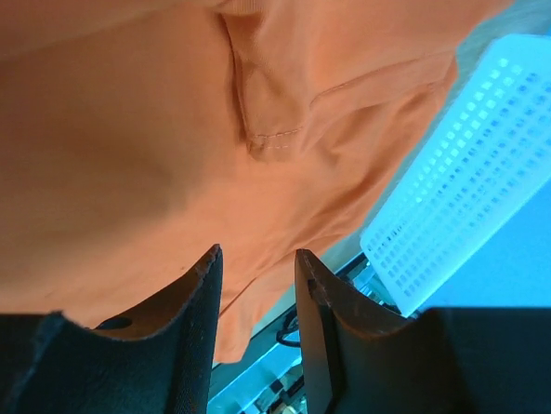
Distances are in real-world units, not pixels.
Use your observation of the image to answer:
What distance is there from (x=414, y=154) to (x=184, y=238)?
0.927 feet

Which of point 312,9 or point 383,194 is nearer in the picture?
point 312,9

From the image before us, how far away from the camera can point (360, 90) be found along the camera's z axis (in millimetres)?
178

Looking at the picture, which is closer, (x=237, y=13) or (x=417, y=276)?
(x=237, y=13)

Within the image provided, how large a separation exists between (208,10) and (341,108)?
96mm

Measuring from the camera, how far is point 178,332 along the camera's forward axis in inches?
2.65

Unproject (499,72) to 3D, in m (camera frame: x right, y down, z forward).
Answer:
(0.191, -0.115, 0.310)

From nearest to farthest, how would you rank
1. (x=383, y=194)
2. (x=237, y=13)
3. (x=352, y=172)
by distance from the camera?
(x=237, y=13) → (x=352, y=172) → (x=383, y=194)

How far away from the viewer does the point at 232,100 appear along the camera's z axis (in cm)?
13.0

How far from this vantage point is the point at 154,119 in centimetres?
11.1

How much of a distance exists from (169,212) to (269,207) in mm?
77

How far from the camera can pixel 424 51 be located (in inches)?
6.63

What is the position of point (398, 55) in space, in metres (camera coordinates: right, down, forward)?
(0.055, -0.068, 0.164)

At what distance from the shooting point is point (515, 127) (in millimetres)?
305

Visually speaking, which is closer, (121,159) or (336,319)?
(336,319)

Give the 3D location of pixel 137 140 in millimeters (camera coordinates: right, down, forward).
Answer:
(-43, -21, 112)

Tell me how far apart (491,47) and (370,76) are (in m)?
0.212

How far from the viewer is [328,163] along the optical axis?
226 mm

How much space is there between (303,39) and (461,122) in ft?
0.920

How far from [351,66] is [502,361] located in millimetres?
146

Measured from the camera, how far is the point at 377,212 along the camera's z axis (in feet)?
1.428

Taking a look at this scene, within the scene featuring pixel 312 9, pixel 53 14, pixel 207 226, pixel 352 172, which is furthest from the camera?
pixel 352 172

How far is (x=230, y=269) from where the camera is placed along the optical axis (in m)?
0.232
